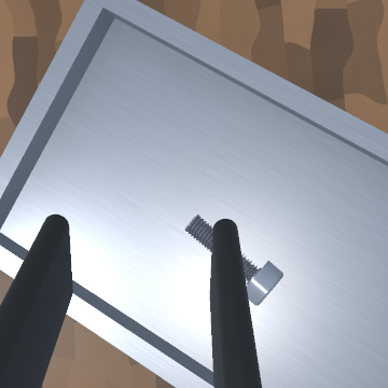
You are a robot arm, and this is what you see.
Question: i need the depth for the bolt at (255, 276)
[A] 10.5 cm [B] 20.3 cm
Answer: B

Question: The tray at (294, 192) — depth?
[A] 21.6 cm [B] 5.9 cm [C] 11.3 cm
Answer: A

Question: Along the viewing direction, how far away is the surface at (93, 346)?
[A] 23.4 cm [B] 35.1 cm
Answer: A

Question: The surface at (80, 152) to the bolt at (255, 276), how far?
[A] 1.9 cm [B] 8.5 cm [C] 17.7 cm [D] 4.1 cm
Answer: B

